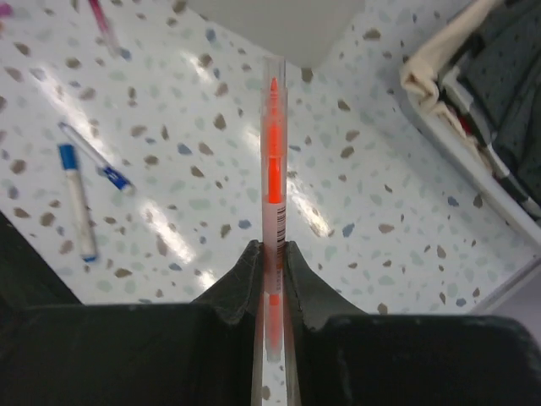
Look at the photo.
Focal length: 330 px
**Question:** Find the orange pen. Give the pixel, then the depth in meters.
**Answer:** x=274, y=169, 0.12 m

